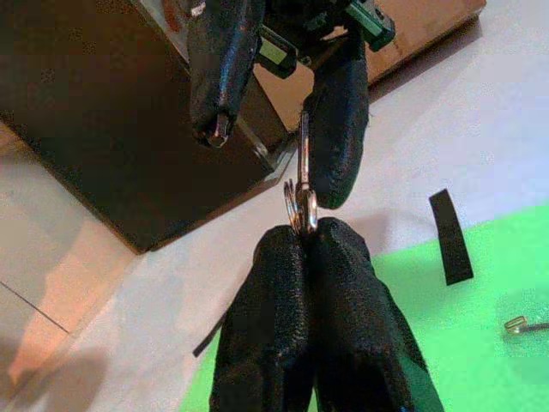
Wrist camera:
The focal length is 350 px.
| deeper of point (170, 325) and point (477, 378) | Point (170, 325). |
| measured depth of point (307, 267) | 8 cm. |
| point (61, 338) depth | 71 cm. |
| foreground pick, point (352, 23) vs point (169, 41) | Point (352, 23). |
